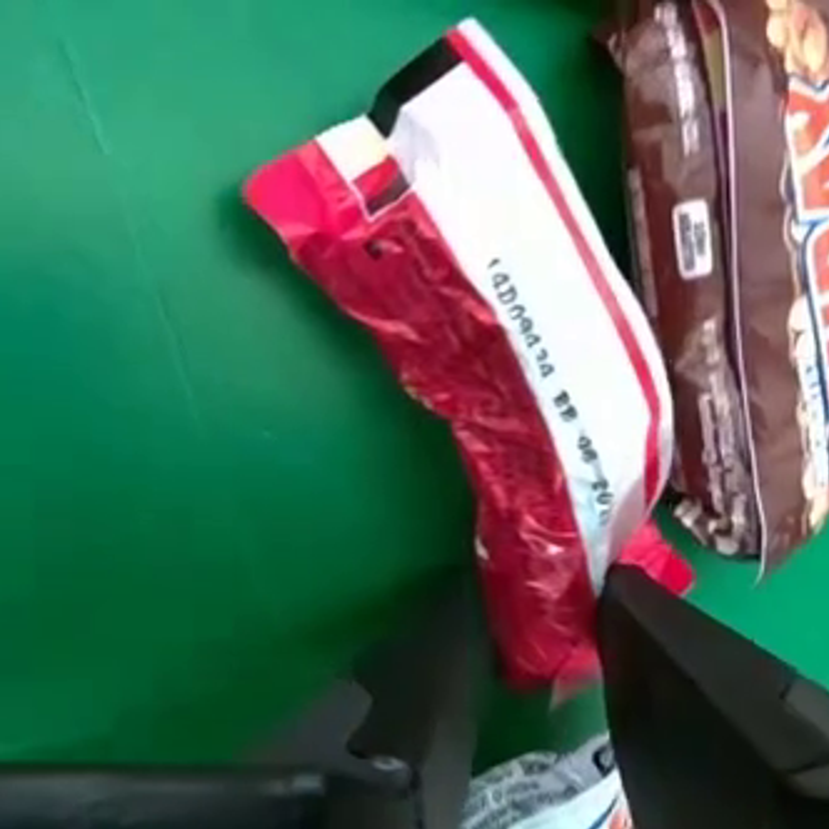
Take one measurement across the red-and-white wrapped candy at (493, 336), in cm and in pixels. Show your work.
Physical size ≈ 5.9 cm
Edges: (369, 108), (616, 560)
Size in the image = √((616 − 369)² + (560 − 108)²) = 515 px
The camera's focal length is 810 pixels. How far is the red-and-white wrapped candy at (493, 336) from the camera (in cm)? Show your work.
Distance = focal length × physical size ÷ size in the image = 810 × 5.9 ÷ 515 = 9.3 cm
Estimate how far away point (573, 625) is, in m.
0.101
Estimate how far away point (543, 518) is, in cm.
9.5
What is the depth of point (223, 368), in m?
0.093
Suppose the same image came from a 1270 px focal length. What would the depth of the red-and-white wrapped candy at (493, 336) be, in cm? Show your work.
Distance = focal length × physical size ÷ size in the image = 1270 × 5.9 ÷ 515 = 14.5 cm
